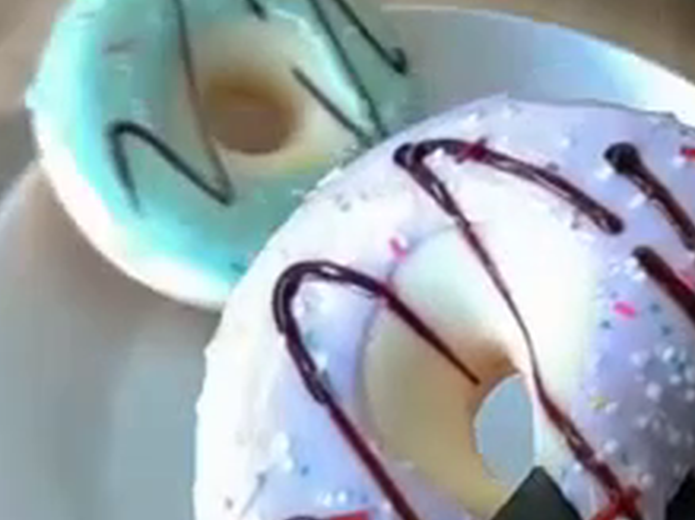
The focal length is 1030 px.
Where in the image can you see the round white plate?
[39, 499]

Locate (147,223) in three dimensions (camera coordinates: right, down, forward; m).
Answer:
(-0.040, -0.007, 0.224)

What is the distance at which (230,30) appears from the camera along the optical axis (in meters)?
0.248

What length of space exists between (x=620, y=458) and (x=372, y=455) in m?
0.030

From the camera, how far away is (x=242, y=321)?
0.403ft

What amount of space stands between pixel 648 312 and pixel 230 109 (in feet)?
0.526

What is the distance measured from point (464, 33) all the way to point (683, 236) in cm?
18.8

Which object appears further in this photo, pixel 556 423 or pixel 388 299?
pixel 388 299

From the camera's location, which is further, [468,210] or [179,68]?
[179,68]

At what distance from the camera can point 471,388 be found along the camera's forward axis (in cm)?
11.3

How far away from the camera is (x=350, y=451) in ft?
0.358

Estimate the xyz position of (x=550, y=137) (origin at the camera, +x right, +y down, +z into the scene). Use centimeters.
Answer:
(2.2, -1.3, 11.1)

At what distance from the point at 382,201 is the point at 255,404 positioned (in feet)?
0.087

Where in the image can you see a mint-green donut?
(233,103)

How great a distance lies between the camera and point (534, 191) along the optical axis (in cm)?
10.7

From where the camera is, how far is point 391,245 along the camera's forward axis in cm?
11.4

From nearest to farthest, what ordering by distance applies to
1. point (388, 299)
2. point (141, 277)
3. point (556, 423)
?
point (556, 423)
point (388, 299)
point (141, 277)

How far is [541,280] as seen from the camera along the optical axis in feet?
0.332

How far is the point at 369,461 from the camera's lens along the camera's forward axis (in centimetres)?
10.8
